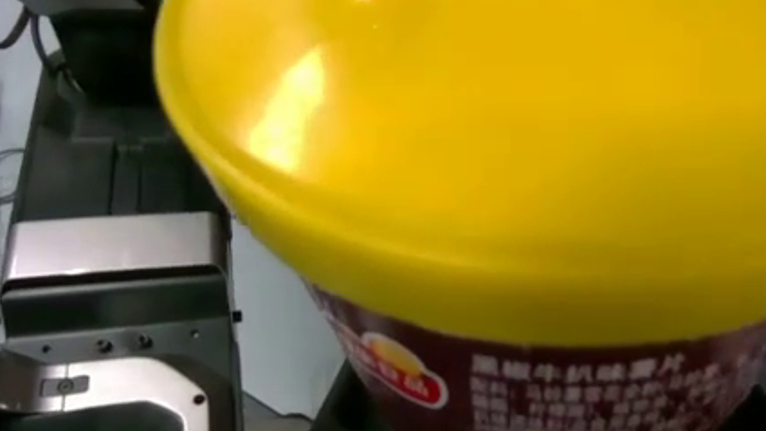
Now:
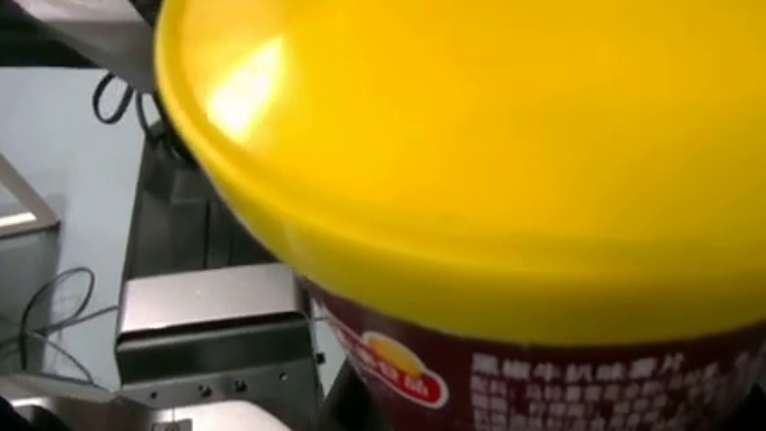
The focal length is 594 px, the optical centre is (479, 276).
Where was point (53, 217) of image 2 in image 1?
out of view
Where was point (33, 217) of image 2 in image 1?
out of view
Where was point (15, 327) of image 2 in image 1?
out of view
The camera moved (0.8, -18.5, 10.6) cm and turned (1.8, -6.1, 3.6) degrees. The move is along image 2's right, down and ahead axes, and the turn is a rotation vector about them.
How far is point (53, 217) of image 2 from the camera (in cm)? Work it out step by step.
Match in image 1: out of view, so can't triangulate
Estimated depth ≈ 162.9 cm
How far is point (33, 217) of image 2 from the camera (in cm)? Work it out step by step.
Match in image 1: out of view, so can't triangulate
Estimated depth ≈ 161.5 cm
